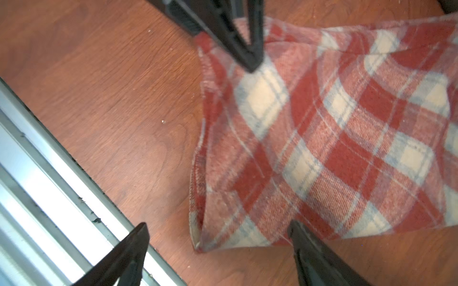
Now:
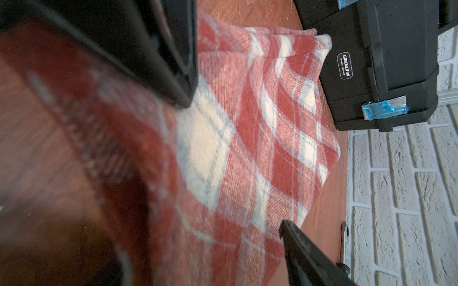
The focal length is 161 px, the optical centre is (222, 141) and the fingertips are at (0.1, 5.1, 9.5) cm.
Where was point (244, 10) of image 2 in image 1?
[321, 12]
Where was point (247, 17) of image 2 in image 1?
[325, 17]
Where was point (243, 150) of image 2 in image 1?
[289, 116]
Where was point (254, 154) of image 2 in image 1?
[300, 127]
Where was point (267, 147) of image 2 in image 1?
[324, 133]
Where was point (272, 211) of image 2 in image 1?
[320, 188]
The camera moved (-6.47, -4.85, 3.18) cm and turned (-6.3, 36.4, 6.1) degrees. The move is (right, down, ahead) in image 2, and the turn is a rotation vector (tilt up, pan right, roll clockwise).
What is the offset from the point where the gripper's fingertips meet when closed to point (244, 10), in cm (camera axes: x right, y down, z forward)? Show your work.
Same point in image 1: (321, 12)
Lens distortion: small
Without the rotation = (321, 12) rotated by (6.3, -36.4, -6.1) degrees = (198, -3)
Disparity in x = 198 - 244 = -46 px
Pixels from centre = 198 - 222 = -24 px
Depth = (focal length × move right - pixels from centre × move ahead) / disparity = (161 × (-6.47) - (-24) × 3.18) / (-46) = (-1041.67 - (-76.32)) / (-46) = -965.35 / (-46) = 21.0 cm
Right of the camera ≈ 2.9 cm
Down from the camera ≈ -16.0 cm
From the fingertips = (right, down, depth) - fingertips = (2.9, -16.0, 21.0) - (0.1, 5.1, 9.5) = (2.8, -21.1, 11.5) cm
Between the fingers? no
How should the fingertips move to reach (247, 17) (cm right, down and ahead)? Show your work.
Same point in image 1: (325, 17)
Lens distortion: small
Without the rotation = (325, 17) rotated by (6.3, -36.4, -6.1) degrees = (202, 3)
Disparity in x = 202 - 247 = -45 px
Pixels from centre = 202 - 222 = -20 px
Depth = (focal length × move right - pixels from centre × move ahead) / disparity = (161 × (-6.47) - (-20) × 3.18) / (-45) = (-1041.67 - (-63.6)) / (-45) = -978.07 / (-45) = 21.7 cm
Right of the camera ≈ 3.4 cm
Down from the camera ≈ -15.7 cm
From the fingertips = (right, down, depth) - fingertips = (3.4, -15.7, 21.7) - (0.1, 5.1, 9.5) = (3.3, -20.8, 12.2) cm
Between the fingers? no
